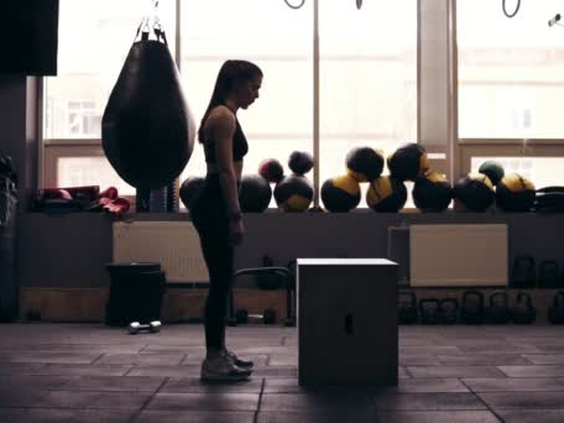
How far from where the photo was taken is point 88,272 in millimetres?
6064

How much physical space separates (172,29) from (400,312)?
2.95 metres

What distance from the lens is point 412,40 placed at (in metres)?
6.51

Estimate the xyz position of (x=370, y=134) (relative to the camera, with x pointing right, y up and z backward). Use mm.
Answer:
(730, 639, -6451)

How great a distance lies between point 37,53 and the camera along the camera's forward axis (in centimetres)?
596

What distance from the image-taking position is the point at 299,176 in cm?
605

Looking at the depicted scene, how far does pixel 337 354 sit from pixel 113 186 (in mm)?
3491

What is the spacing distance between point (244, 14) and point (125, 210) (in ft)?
6.29

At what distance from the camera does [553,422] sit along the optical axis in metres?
2.76

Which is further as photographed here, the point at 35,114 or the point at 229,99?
the point at 35,114

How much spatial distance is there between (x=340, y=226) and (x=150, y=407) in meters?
3.22

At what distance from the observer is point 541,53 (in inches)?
256

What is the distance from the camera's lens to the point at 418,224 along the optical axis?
5976 millimetres

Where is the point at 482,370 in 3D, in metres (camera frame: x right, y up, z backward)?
(0.99, -0.78, -3.84)

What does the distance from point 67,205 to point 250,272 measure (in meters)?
1.66

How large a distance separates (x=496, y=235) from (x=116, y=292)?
2877mm

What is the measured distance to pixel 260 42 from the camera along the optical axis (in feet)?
21.2

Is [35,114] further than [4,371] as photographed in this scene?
Yes

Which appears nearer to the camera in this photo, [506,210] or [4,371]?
[4,371]

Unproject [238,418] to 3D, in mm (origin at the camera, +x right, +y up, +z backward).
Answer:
(-157, -741, -2783)

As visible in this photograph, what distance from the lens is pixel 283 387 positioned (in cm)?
339
